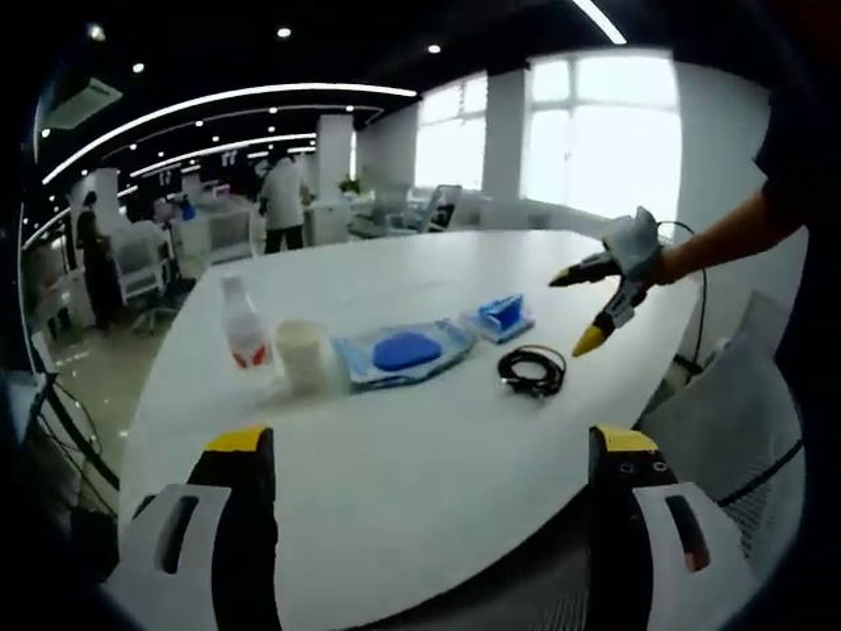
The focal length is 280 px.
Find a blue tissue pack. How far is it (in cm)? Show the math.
Pixel: (389, 355)
Endpoints: (345, 363), (473, 344)
Size in the image = √((473 - 345)² + (363 - 344)²) = 129 px
Physical size ≈ 20.1 cm
Distance = focal length · physical size / size in the image = 280 · 20.1 / 129 = 43.6 cm
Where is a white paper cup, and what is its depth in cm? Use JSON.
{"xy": [298, 338], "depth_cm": 33.3}
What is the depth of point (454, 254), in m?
1.022
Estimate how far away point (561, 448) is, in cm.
27.9
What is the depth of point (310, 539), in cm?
17.2
